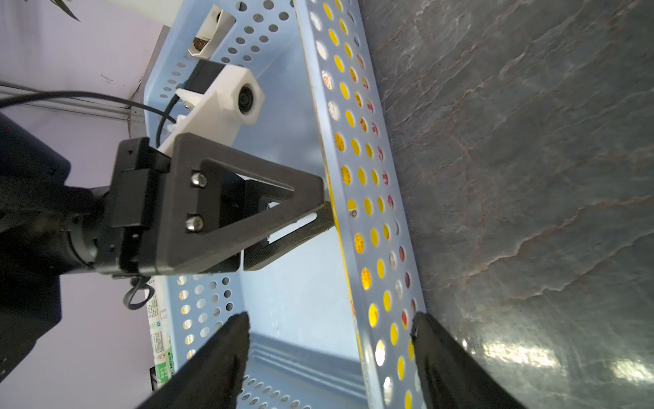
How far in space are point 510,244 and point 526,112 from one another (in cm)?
6.4

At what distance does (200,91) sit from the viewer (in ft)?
0.49

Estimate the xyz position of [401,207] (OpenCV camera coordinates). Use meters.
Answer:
(0.049, 0.005, 0.153)

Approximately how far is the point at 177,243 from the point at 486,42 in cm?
18.0

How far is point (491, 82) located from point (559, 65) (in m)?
0.03

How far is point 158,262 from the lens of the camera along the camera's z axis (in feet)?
0.31

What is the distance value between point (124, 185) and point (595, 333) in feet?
0.74

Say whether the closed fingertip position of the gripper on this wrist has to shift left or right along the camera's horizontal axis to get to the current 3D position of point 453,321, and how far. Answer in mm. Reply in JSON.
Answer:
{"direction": "right", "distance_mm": 77}

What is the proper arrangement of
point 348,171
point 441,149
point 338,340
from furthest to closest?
1. point 338,340
2. point 441,149
3. point 348,171

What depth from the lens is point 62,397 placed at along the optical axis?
0.53 metres

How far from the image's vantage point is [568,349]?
11.0 centimetres

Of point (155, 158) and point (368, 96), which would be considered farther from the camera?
point (368, 96)

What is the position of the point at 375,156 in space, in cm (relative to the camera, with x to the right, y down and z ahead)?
(2.8, -2.3, 13.3)

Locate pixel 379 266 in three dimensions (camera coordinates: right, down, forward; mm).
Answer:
(25, 29, 109)

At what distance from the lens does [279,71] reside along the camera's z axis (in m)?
0.23

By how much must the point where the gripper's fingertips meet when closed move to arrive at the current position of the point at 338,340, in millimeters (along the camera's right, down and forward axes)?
(9, 64, 105)

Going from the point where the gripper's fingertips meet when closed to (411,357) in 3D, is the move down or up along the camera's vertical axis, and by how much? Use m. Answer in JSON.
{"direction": "down", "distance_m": 0.023}

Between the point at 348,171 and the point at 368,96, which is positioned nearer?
the point at 348,171

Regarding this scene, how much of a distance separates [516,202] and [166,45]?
0.29 metres

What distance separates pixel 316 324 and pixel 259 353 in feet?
0.40

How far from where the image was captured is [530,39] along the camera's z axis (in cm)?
11.3

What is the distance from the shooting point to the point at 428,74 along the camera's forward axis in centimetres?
14.3

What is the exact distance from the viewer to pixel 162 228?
0.10 metres

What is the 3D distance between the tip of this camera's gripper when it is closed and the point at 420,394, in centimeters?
6.4

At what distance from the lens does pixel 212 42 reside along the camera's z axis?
206 mm

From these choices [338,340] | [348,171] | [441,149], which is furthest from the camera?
[338,340]
